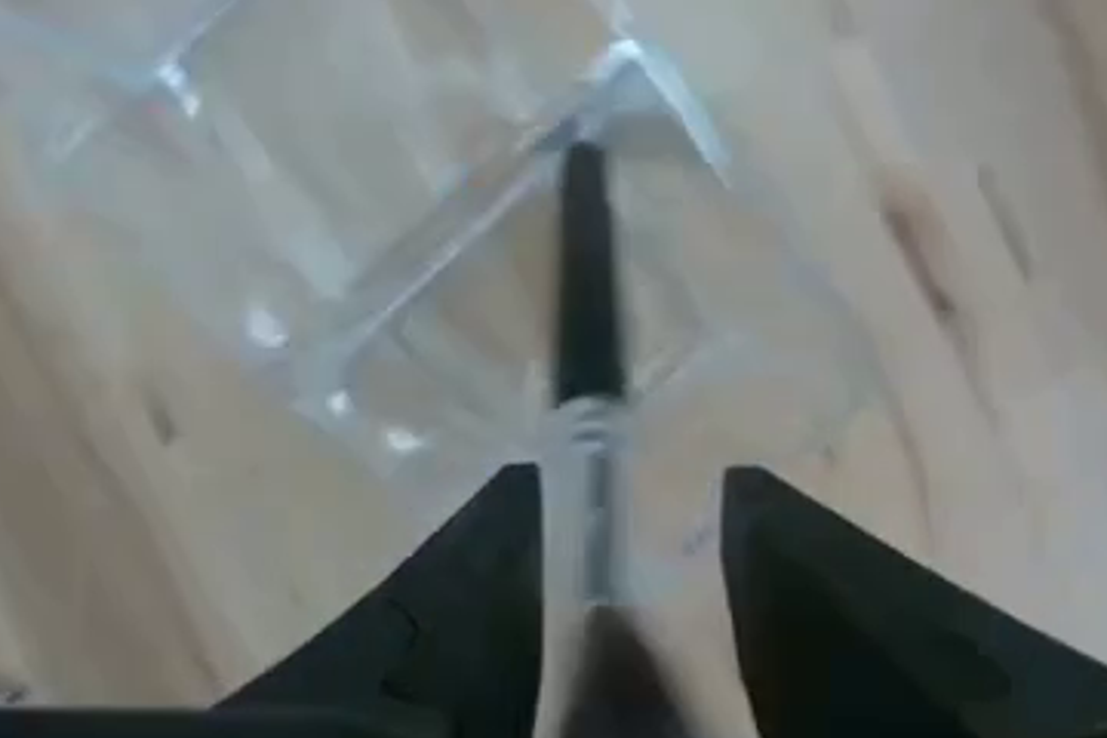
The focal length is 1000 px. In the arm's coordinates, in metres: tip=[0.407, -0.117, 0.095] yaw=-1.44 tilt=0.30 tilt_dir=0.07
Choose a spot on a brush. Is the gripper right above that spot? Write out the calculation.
Brush: at (588, 339)
Where the gripper would land: (580, 386)
Offset right in the image: about 0.002 m
Offset up in the image: about 0.010 m
Image right, in the arm's axes = (cos(yaw), sin(yaw)) = (cos(-1.44), sin(-1.44)) = (0.130, -0.991)
Image up, in the arm's axes = (-sin(yaw), cos(yaw)) = (0.991, 0.130)
Move = offset right * image right + offset up * image up = 0.002 * (0.130, -0.991) + 0.010 * (0.991, 0.130) = (0.010, -0.001) m
Target = tip + move = (0.407, -0.117) + (0.010, -0.001) = (0.417, -0.118) m
Length of the move = sqrt(0.010^2 + (-0.001)^2) = 0.010 m
Lined up (within 0.02 m)? 0.010 < 0.02, so yes
